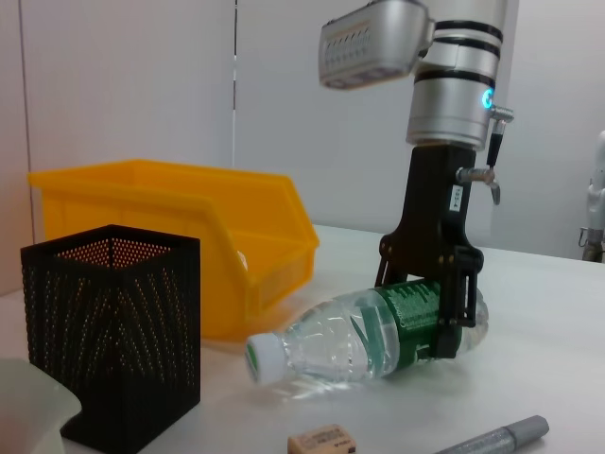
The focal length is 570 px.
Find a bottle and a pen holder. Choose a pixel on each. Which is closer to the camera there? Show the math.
Bottle: pixel (331, 345), depth ~ 37.6 cm
Pen holder: pixel (114, 331), depth ~ 30.3 cm
Comparison: 30.3 < 37.6
Answer: pen holder
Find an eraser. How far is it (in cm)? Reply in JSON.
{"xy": [321, 440], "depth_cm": 32.5}
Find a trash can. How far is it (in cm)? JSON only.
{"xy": [190, 218], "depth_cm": 43.9}
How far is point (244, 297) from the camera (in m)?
0.436
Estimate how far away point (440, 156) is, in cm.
41.4
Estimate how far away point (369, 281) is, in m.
0.640
